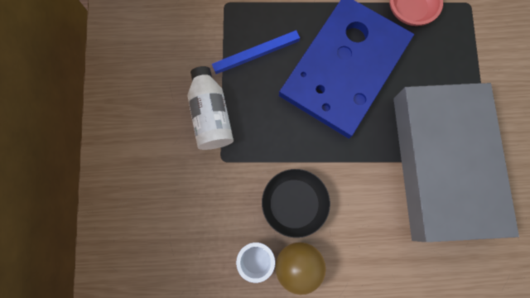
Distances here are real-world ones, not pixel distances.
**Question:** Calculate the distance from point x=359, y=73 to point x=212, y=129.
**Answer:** 9.4 in.

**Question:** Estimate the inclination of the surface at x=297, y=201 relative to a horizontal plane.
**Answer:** 0 deg.

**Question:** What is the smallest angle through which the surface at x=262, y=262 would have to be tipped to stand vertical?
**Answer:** 90 deg.

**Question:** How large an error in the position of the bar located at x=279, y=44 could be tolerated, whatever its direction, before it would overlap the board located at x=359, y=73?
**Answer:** 0.9 in.

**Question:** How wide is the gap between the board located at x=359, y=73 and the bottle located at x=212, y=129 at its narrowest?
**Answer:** 3.2 in.

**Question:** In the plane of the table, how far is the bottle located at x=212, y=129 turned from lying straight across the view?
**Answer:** 77 deg.

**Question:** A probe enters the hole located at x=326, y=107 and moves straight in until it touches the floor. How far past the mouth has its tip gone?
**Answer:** 0.4 in.

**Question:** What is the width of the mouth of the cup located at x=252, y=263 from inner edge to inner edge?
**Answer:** 1.6 in.

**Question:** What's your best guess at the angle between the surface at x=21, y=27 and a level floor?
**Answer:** 90 deg.

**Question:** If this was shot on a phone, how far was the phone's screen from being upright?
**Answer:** 78 deg.

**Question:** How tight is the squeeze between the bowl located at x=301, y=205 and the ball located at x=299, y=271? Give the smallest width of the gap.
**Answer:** 0.2 in.

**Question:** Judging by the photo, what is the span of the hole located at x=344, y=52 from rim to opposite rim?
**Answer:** 0.9 in.

